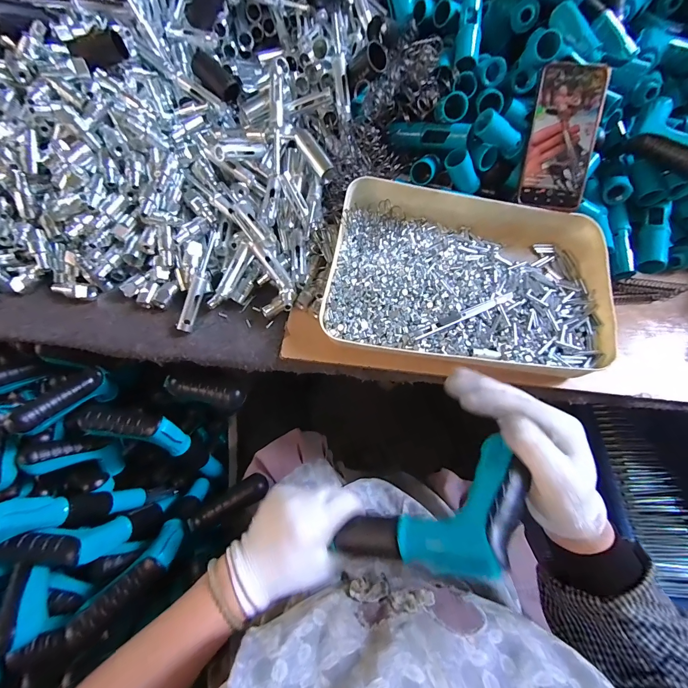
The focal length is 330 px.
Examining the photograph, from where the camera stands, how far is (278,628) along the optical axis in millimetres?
244

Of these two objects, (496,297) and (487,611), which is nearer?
(487,611)

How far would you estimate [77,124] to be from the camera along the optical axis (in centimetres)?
40.4

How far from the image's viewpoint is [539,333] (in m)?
0.378

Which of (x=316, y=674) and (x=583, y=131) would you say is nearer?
(x=316, y=674)

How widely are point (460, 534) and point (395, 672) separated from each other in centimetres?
9.2

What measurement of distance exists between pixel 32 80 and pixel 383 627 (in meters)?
0.704

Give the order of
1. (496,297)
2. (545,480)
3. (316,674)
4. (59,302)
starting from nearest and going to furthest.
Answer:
(316,674)
(545,480)
(496,297)
(59,302)

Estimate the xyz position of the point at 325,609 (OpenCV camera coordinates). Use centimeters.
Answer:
(-1.5, 20.5, 25.4)

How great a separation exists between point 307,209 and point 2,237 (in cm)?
39.6

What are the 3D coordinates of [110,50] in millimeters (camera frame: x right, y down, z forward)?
(-302, -379, 423)

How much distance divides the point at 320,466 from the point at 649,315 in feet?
1.672

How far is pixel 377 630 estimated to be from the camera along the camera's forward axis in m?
0.232

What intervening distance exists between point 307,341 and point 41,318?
1.153 feet

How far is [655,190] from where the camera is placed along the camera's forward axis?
1.435 ft

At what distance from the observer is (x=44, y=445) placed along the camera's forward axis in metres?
0.446

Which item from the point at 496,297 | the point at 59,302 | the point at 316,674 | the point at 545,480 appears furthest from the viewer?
the point at 59,302

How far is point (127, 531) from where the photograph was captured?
0.449 meters

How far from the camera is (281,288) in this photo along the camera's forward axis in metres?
0.401

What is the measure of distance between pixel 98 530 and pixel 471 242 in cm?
61.9

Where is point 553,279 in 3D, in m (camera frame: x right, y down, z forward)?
(0.277, -0.086, 0.434)

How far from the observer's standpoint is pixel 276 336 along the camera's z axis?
41.8cm

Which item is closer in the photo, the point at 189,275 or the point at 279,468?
the point at 189,275
